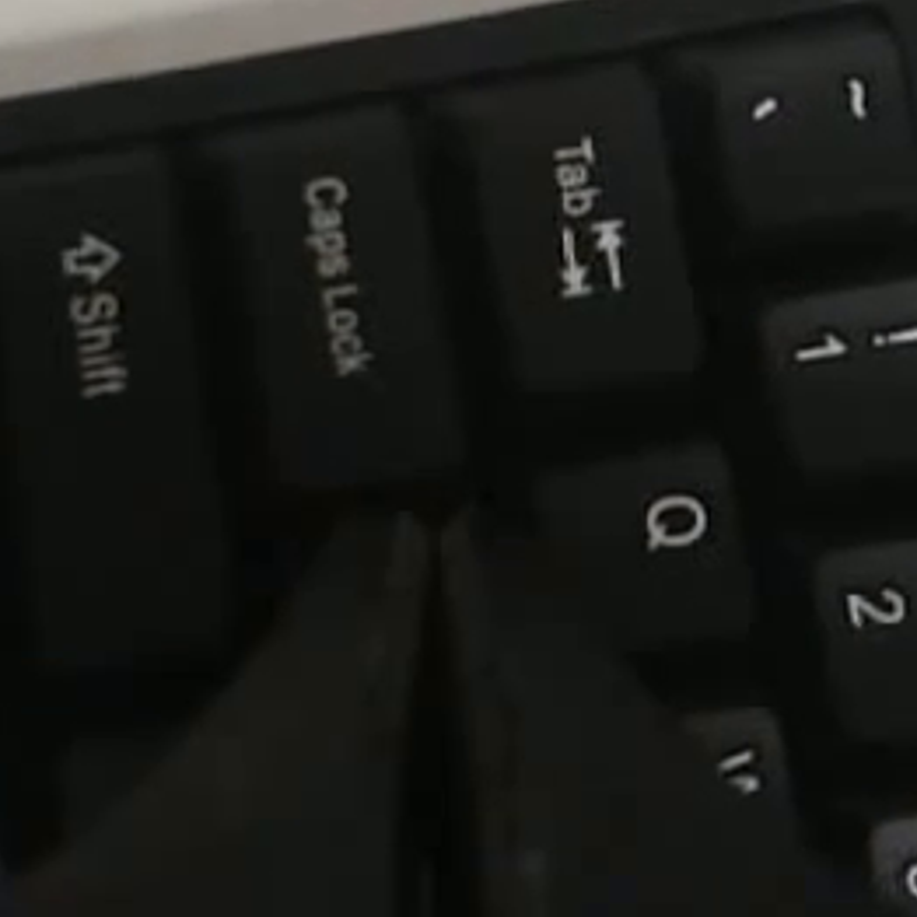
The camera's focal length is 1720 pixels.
The longest measurement of the key located at <565, 159> is around 0.9 in.
The true width of the key located at <565, 159> is 0.6 in.
Going straight from the keyboard located at <883, 299> to the key located at <565, 159> covers 1.0 in.
